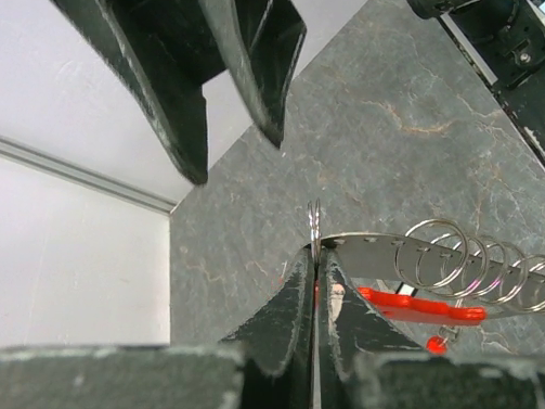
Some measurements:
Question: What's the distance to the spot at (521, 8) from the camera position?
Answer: Roughly 19.8 inches from the viewpoint.

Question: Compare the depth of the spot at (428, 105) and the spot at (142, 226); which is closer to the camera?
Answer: The spot at (428, 105) sits closer.

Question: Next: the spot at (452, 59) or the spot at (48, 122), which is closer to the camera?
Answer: That would be the spot at (452, 59).

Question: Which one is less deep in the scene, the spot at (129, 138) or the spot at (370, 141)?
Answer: The spot at (370, 141) is closer.

